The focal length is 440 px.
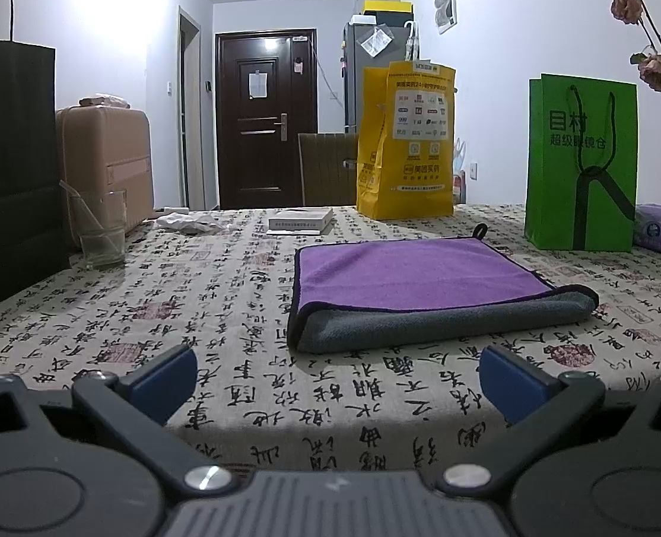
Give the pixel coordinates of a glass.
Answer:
(102,231)

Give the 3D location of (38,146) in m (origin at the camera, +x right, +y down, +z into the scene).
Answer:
(-0.390, -0.155, 0.480)

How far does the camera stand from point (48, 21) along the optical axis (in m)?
2.409

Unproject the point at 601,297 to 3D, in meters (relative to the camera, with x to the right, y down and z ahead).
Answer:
(0.296, 0.036, 0.420)

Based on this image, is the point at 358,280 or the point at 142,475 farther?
the point at 358,280

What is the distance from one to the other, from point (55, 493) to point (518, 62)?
191.1cm

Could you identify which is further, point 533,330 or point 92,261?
point 92,261

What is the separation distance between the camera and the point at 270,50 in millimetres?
4549

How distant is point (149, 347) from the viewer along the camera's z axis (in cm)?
35.2

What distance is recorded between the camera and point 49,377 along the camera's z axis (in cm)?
29.2

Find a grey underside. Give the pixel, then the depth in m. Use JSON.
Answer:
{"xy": [431, 323], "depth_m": 0.359}

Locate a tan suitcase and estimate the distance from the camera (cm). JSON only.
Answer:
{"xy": [105, 165], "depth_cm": 60.7}

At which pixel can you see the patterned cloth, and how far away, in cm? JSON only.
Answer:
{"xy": [223, 320], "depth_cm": 40.8}

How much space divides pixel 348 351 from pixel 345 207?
661 mm

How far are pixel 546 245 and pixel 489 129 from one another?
1.530 meters

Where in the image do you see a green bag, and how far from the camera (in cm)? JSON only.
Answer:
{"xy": [582, 165], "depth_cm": 57.5}

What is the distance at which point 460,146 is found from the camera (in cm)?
238.6

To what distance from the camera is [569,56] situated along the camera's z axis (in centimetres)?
118.9

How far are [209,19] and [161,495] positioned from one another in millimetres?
5253

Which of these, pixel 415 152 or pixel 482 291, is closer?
pixel 482 291

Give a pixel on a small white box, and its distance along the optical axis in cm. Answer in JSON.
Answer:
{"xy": [301, 220], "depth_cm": 75.3}

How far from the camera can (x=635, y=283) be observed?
459mm

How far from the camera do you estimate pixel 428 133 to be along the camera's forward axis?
0.791m
